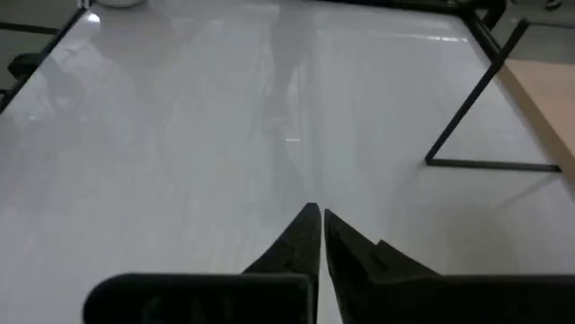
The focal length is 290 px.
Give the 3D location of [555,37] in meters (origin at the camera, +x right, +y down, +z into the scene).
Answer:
(0.221, -0.106, 0.242)

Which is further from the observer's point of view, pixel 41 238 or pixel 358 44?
pixel 358 44

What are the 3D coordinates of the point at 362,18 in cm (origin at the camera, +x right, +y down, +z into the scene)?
(14.4, -28.9, 57.8)

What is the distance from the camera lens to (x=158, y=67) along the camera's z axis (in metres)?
0.421

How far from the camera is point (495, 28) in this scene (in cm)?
59.7

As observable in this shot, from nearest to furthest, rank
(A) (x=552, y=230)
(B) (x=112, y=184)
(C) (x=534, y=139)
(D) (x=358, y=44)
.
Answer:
1. (B) (x=112, y=184)
2. (A) (x=552, y=230)
3. (C) (x=534, y=139)
4. (D) (x=358, y=44)

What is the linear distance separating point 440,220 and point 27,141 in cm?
46.8

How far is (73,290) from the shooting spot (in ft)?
0.794

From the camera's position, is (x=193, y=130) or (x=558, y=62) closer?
(x=558, y=62)

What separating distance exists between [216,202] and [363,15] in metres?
0.494

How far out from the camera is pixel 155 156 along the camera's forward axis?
0.331 m

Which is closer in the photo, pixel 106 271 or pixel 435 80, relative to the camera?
pixel 106 271

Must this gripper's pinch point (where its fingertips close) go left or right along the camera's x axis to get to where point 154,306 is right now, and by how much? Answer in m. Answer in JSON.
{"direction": "left", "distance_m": 0.028}

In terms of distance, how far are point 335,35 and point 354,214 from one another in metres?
0.357

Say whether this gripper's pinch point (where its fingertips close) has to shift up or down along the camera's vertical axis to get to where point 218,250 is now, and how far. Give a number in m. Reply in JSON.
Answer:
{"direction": "down", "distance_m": 0.063}

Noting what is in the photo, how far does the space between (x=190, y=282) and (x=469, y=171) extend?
413 mm

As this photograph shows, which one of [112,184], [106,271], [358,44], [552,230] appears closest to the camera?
[106,271]

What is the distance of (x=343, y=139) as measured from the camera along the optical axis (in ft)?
1.244

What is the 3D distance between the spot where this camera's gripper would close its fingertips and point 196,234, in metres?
0.207

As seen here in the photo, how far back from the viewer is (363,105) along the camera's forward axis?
0.422 m

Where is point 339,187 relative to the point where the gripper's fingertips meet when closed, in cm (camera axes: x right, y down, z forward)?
(4.5, 0.8, 22.5)

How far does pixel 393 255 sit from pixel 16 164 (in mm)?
391

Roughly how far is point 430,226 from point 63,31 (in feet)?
1.924

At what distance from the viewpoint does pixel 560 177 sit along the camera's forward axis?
1.254 ft

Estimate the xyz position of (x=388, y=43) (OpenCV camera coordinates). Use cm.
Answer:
(18.1, -22.1, 53.4)

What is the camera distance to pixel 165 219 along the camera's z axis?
289 mm

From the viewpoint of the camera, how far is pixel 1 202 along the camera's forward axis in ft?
0.916
